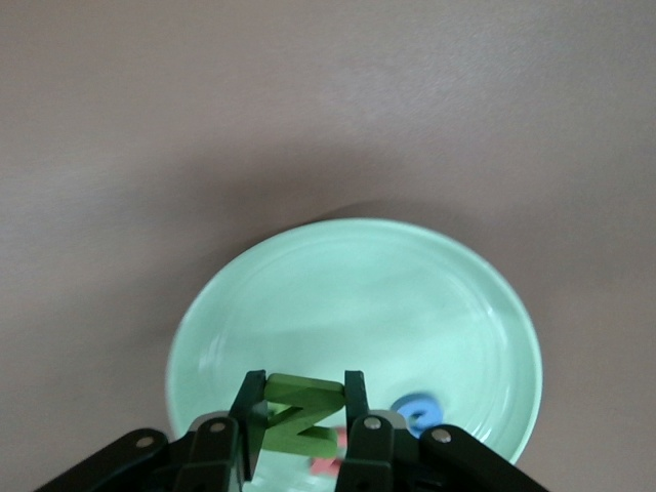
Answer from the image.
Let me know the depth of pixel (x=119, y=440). 11.0 cm
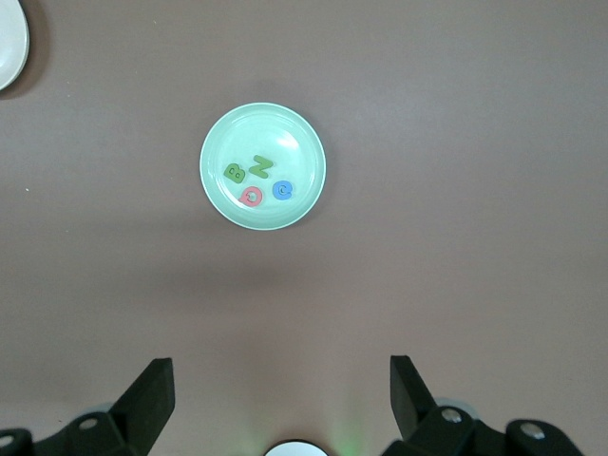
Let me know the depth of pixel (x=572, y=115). 56.9 cm
